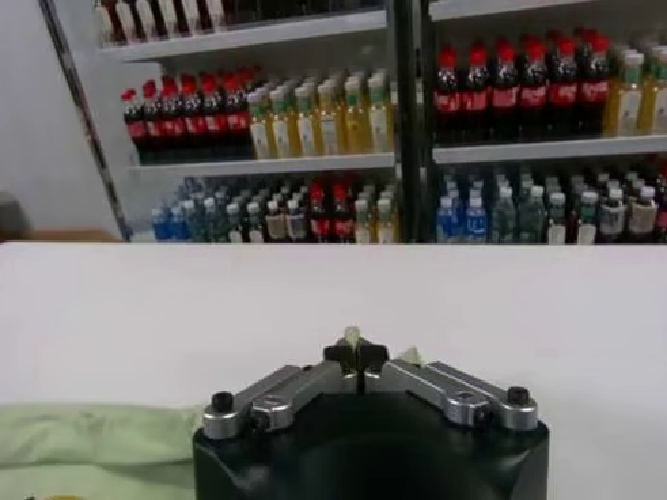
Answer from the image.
Question: Is the separation between the spot at (223, 109) and the camera under 2 ft? Return JSON.
Answer: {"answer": false}

Question: How far away from the viewer does the spot at (578, 93) sit (feet)? Return JSON.
Answer: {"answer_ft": 3.7}

Question: farther from camera: the spot at (97, 241) or the spot at (633, 46)? Return JSON.
Answer: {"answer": "spot at (97, 241)"}

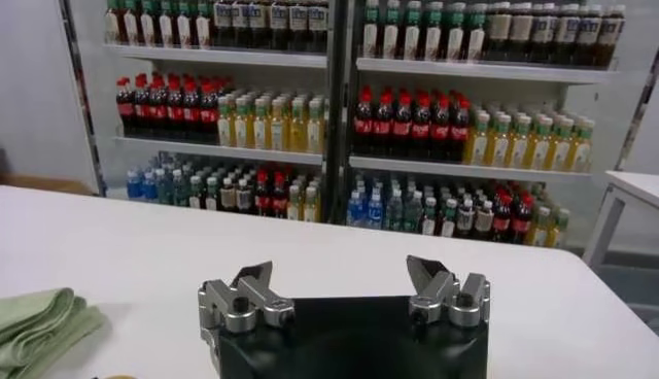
Question: Is the separation between the spot at (127, 286) and the camera under 3 ft? Return JSON.
Answer: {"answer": true}

Question: How far away from the viewer does the spot at (410, 54) sit (feet)? Return JSON.
Answer: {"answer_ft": 4.0}

Question: farther from camera: the spot at (592, 309) or the spot at (158, 127)? Return JSON.
Answer: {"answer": "spot at (158, 127)"}

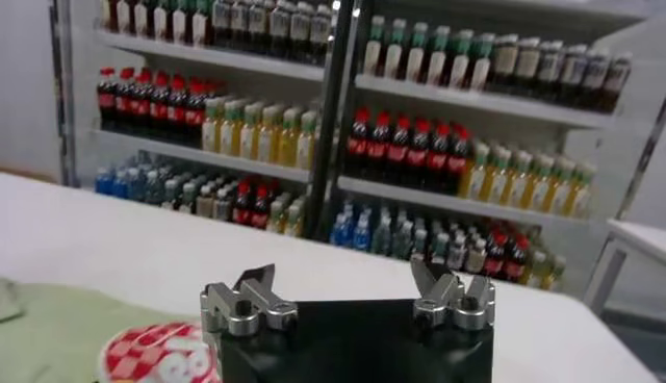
Question: Is the separation between the spot at (171, 99) and the camera under 6 ft? Return JSON.
Answer: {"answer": true}

Question: How far away from the viewer does the spot at (80, 20) sit (feet)? Return JSON.
Answer: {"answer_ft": 4.2}

Question: farther from camera: the spot at (299, 241) or the spot at (605, 230)? Return JSON.
Answer: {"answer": "spot at (605, 230)"}

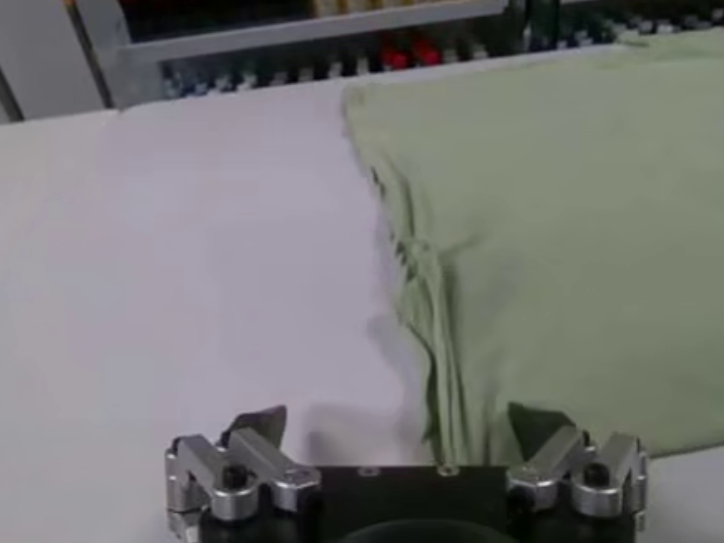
Question: Is the separation between the spot at (590, 32) and the camera under 2.9 ft? Return JSON.
Answer: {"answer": false}

Question: How far away from the viewer does the spot at (75, 505) sit (feet)? Return JSON.
Answer: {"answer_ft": 0.8}

Question: farther from camera: the spot at (713, 494) or the spot at (655, 377)? Return JSON.
Answer: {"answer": "spot at (655, 377)"}

